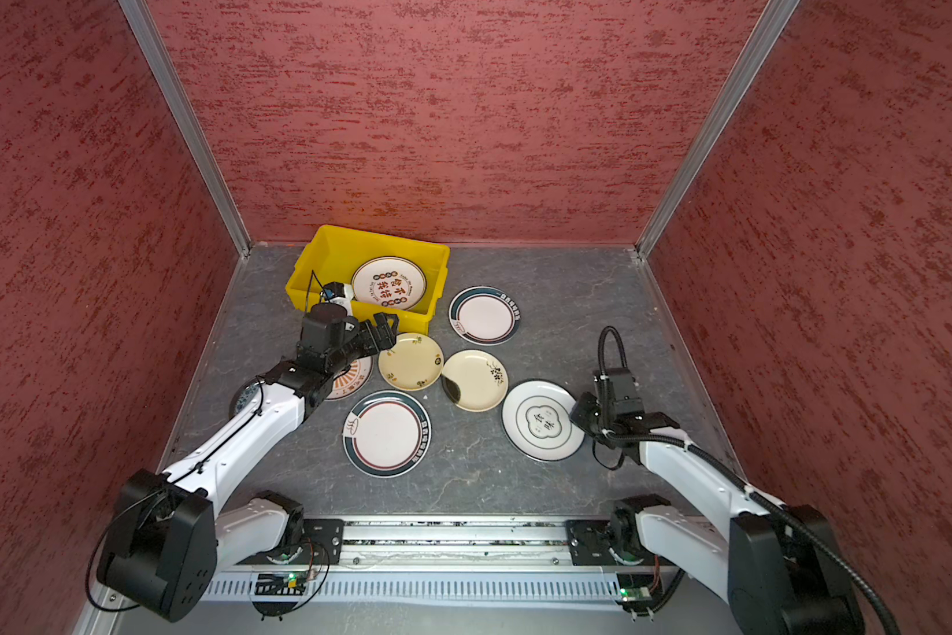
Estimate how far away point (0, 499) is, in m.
0.554
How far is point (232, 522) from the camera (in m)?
0.536
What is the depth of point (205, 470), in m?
0.446
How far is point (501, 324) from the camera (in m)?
1.069
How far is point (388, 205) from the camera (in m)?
1.174
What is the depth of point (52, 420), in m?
0.626
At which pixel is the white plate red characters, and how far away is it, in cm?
(388, 282), 113.0 cm
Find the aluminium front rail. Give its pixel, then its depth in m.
(371, 543), 0.763 m
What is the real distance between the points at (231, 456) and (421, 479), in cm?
45.6
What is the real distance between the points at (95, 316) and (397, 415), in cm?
58.2
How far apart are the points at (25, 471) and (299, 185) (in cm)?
78.7
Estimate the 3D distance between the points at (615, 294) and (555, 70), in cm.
59.6
